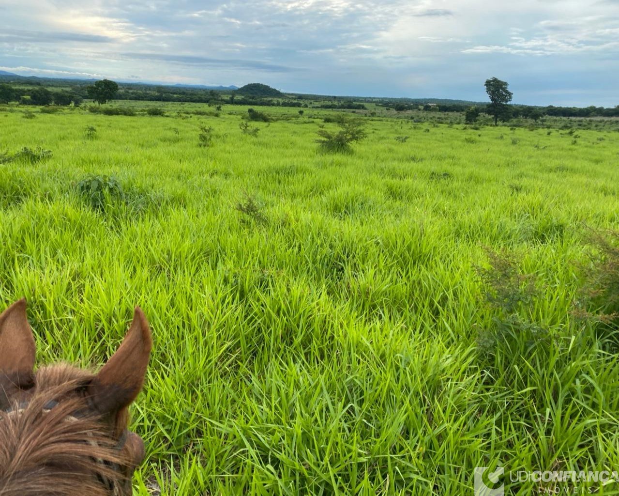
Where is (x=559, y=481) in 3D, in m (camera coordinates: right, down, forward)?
(1.00, 0.94, 1.41)

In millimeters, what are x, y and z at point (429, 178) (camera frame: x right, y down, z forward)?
(2617, -1531, 7695)

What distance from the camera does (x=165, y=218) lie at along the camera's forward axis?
153 inches

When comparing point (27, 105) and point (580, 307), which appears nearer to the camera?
point (580, 307)

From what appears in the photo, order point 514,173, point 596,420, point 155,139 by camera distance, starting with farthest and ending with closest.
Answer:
point 155,139 > point 514,173 > point 596,420

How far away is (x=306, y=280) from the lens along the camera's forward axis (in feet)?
9.29

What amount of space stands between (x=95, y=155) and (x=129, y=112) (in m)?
26.7

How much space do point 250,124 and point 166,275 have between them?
2128 cm

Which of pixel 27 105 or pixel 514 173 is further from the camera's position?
pixel 27 105

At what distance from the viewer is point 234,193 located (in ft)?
16.7

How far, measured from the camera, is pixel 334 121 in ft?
93.8

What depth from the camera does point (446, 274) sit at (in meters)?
2.79

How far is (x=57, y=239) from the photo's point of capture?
3.08 m

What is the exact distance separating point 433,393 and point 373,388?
1.07 feet

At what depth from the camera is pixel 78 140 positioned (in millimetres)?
11195

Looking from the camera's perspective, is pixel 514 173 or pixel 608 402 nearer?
pixel 608 402

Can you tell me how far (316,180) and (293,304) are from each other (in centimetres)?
437

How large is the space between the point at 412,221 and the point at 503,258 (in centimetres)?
165

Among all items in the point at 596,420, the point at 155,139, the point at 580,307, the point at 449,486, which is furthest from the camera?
the point at 155,139

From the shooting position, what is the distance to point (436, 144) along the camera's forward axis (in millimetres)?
16734

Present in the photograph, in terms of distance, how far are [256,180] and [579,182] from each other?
7.24 metres

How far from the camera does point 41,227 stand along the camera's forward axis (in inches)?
130

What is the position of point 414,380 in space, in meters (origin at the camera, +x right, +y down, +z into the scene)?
(0.53, 0.67, 1.79)
